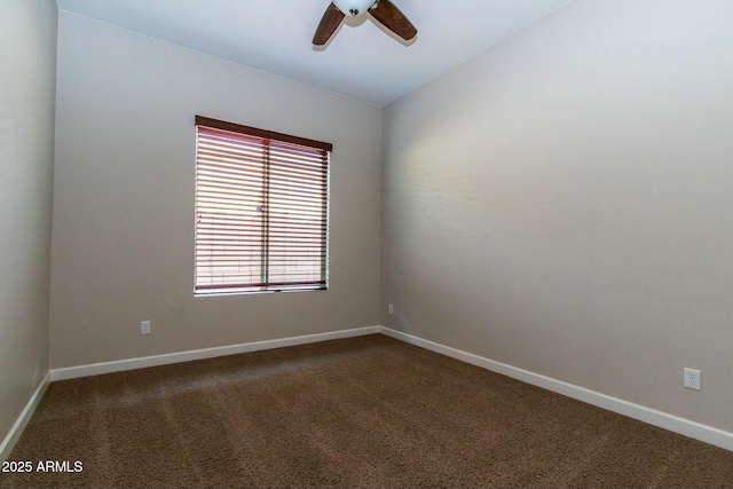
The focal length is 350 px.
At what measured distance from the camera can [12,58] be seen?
66.2 inches

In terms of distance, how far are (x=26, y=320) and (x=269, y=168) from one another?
7.28 feet

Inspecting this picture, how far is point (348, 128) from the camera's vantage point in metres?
4.08

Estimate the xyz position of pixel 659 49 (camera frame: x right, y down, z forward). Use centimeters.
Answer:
(175, -116, 207)

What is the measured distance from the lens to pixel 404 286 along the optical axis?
13.0 ft

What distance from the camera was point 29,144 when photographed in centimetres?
198

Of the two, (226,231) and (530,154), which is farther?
(226,231)

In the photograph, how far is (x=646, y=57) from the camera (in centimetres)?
212

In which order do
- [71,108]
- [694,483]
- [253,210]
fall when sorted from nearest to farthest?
1. [694,483]
2. [71,108]
3. [253,210]

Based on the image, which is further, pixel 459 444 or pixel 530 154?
pixel 530 154

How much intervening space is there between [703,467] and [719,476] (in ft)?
0.21

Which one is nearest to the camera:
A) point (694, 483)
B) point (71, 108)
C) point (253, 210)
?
point (694, 483)

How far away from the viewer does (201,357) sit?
10.4ft

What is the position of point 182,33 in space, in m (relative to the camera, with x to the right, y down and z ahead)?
(-1.55, -1.77, 2.91)

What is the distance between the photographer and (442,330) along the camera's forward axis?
11.4ft

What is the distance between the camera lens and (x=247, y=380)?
269 cm

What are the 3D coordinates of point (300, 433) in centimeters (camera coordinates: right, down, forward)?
(-37, 105, 192)

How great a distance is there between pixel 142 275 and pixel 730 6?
4.25 m

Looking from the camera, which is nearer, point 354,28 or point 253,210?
point 354,28

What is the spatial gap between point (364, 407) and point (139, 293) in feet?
6.93

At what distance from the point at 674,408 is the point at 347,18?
3168 mm

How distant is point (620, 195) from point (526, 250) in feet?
2.41

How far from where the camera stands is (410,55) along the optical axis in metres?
3.17
